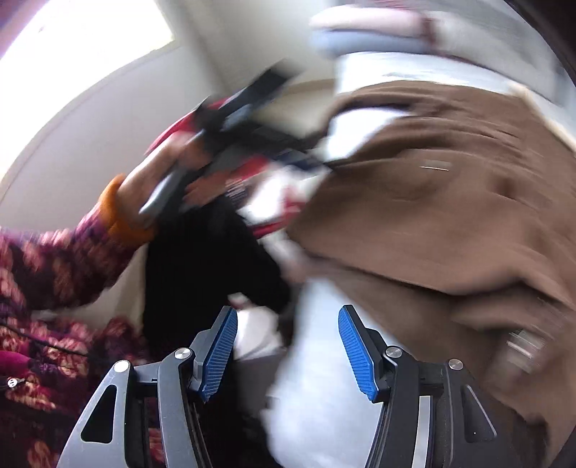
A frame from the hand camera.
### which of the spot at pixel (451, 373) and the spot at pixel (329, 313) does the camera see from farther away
The spot at pixel (329, 313)

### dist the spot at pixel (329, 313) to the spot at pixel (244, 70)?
About 1.887 metres

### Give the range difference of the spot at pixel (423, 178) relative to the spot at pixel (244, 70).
About -1.119 metres

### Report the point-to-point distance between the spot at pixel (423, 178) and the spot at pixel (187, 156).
About 0.215 metres

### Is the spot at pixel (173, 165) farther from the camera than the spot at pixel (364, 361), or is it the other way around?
The spot at pixel (173, 165)

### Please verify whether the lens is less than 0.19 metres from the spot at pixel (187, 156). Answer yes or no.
Yes

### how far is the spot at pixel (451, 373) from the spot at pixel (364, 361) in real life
About 0.036 metres

